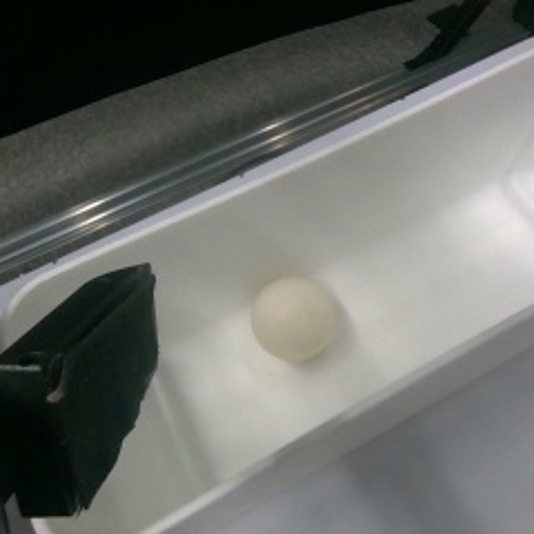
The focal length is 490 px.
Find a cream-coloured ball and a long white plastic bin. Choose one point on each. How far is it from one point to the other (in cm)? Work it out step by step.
Cream-coloured ball: pixel (292, 319), depth ≈ 24.3 cm
Long white plastic bin: pixel (452, 134), depth ≈ 22.9 cm
Gap across the image ≈ 11.7 cm
Depth gap = 24.3 − 22.9 = 1.4 cm
Straight-line distance = √(gap across the image² + depth gap²) = √(11.7² + 1.4²) = 11.8 cm
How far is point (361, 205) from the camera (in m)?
0.239
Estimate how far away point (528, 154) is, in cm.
26.9
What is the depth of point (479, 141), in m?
0.247
